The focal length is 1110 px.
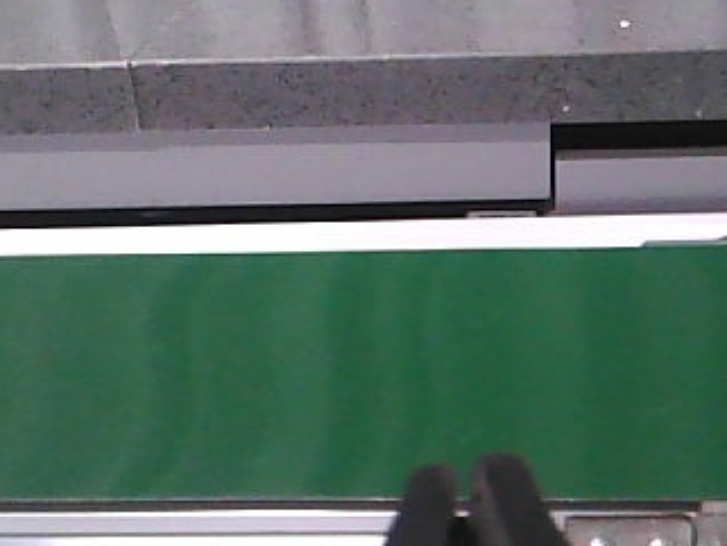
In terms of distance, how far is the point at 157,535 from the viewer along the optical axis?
1.028 feet

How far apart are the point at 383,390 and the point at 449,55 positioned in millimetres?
253

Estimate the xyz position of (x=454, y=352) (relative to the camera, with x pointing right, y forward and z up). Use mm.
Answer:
(30, 361, -26)

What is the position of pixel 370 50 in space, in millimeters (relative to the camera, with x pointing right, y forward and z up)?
(4, 566, 113)

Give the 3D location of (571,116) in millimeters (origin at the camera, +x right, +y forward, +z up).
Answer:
(106, 553, 79)

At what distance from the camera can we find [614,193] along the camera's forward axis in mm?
580

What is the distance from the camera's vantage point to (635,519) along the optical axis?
284mm

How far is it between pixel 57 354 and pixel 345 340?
0.10 metres

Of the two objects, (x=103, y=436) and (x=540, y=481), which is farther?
(x=103, y=436)

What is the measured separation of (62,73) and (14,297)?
0.631 ft

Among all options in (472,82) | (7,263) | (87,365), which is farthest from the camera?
(472,82)

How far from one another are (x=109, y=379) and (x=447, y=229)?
26.0 cm

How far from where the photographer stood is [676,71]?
0.53 metres

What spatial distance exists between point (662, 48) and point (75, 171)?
12.52 inches

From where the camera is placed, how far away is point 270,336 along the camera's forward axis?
0.38 meters

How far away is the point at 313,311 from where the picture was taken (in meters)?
0.39

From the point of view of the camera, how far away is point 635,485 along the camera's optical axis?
0.29 m

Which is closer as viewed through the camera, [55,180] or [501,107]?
[501,107]

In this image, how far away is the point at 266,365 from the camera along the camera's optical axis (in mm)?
365

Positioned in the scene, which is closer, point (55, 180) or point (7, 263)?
point (7, 263)

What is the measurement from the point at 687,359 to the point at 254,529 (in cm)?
14.1

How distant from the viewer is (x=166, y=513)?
1.016 feet

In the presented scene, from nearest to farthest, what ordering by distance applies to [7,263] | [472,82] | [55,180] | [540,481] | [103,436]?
[540,481] → [103,436] → [7,263] → [472,82] → [55,180]
